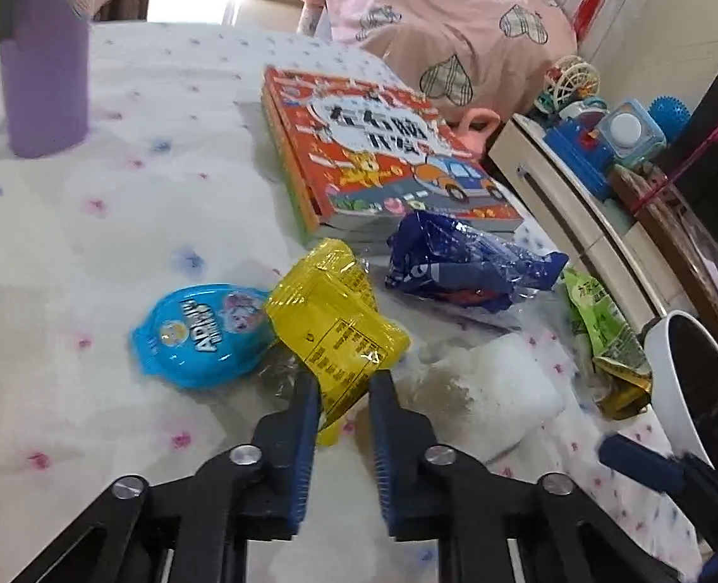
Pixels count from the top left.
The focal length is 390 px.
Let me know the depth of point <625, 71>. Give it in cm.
106.6 cm
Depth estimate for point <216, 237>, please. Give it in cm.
18.4 cm
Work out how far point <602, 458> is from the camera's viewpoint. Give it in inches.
6.5 in
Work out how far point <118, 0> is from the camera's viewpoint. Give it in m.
1.139 m
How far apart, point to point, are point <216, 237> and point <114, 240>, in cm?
5.2 cm
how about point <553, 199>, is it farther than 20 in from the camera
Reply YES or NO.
YES
